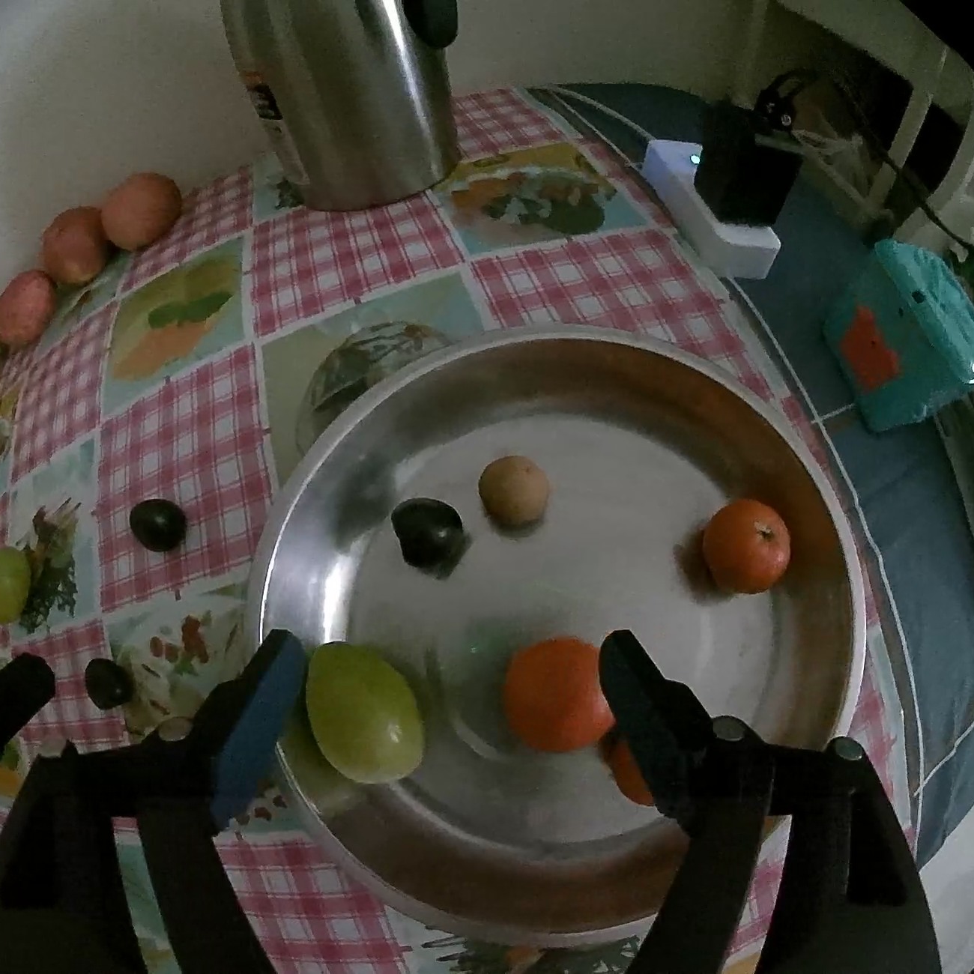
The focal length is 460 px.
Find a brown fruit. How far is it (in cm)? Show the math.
Position in the image: (514, 491)
Endpoints: (497, 458), (532, 529)
Span in the image = sqrt((532 - 497)**2 + (529 - 458)**2) = 79 px
Physical span ~ 2.9 cm
Depth = focal length * physical span / span in the image = 460 * 2.9 / 79 = 16.9 cm
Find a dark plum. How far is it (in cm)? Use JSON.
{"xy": [428, 536], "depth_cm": 16.5}
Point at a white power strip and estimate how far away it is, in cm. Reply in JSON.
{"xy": [711, 201], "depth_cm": 18.0}
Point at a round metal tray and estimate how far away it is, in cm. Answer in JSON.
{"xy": [824, 524], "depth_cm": 13.5}
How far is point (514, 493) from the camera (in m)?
0.163
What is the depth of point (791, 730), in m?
0.128
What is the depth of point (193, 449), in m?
0.212
